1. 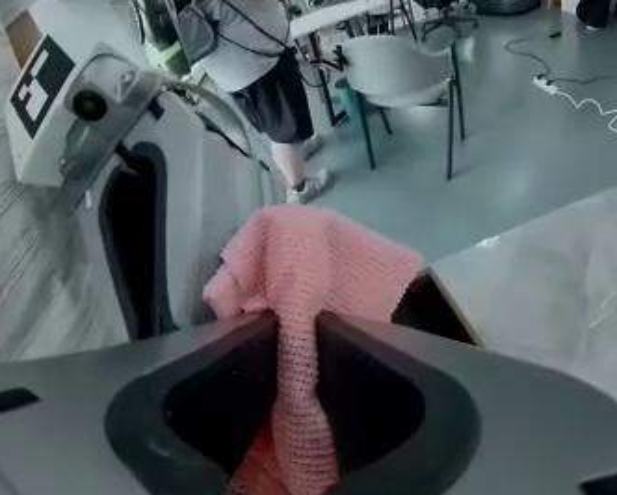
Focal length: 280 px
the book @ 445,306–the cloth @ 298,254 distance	15.4 centimetres
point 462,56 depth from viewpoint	191.3 centimetres
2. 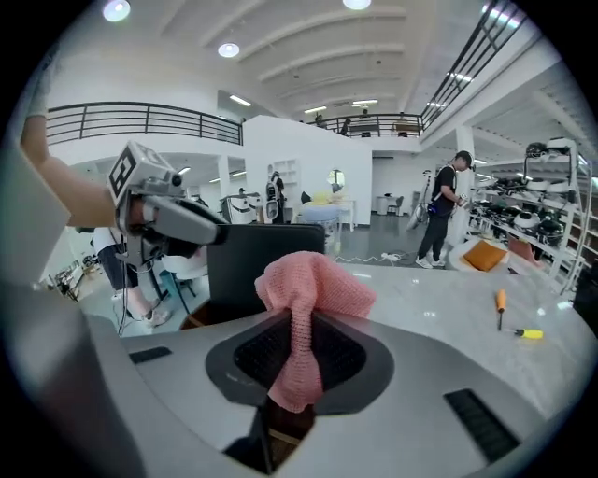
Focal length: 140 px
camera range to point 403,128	341.0 centimetres
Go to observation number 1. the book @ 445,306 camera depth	20.3 centimetres
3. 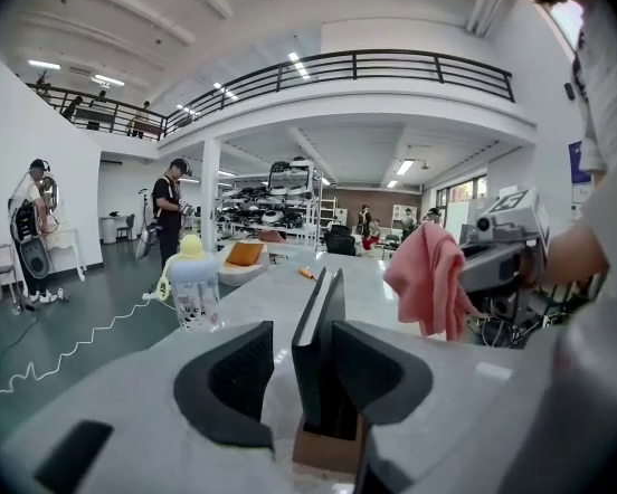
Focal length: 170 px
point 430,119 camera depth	162.7 centimetres
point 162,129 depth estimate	326.2 centimetres
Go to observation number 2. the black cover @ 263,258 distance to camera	14.4 centimetres
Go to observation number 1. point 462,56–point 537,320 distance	262.2 centimetres
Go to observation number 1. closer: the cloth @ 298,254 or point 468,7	the cloth @ 298,254
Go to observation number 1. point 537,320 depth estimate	26.6 centimetres
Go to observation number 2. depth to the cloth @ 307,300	9.4 centimetres
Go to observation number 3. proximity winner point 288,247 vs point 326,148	point 288,247
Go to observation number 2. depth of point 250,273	14.9 centimetres
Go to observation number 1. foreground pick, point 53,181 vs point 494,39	point 53,181
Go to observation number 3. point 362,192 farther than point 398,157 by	189.0 centimetres
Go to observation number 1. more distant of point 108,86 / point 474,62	point 474,62
